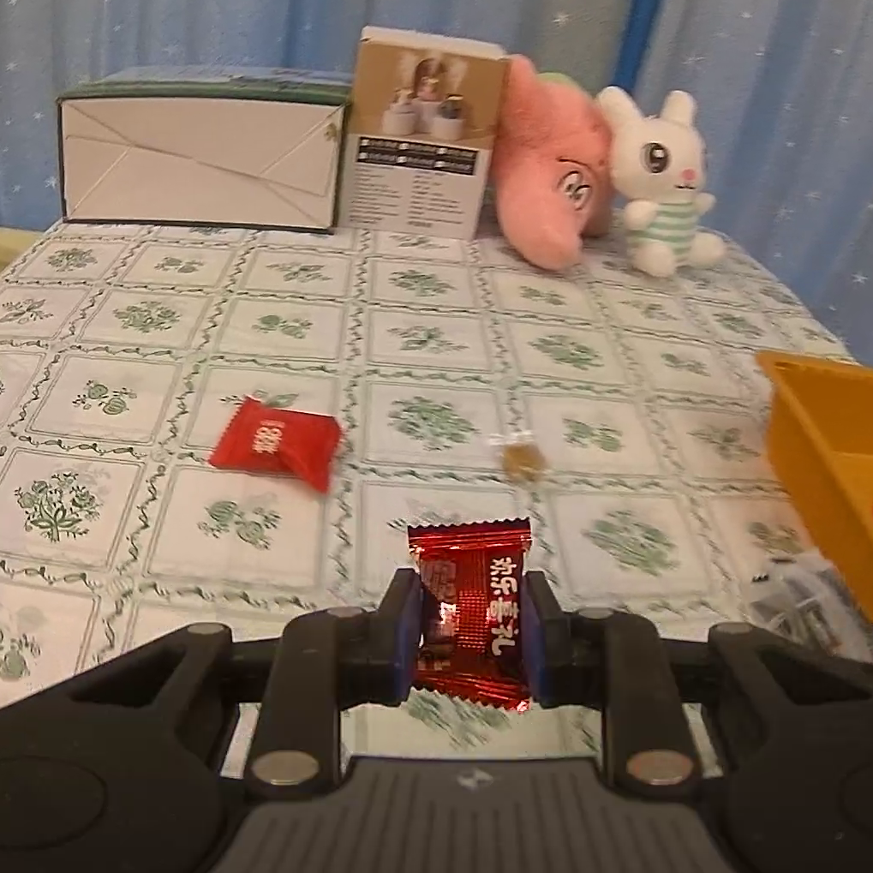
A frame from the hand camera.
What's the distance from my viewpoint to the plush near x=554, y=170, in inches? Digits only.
22.4
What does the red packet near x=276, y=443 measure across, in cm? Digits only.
3.4
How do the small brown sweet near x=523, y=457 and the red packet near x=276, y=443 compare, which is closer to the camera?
red packet
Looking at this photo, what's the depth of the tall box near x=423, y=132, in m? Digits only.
0.527
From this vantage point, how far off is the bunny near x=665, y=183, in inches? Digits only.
22.0
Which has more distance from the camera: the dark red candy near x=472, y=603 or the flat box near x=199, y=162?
flat box
